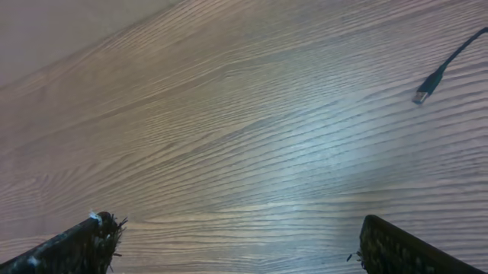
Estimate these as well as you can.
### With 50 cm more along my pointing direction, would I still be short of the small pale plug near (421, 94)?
No.

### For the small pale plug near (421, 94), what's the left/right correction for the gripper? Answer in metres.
Right: 0.213 m.

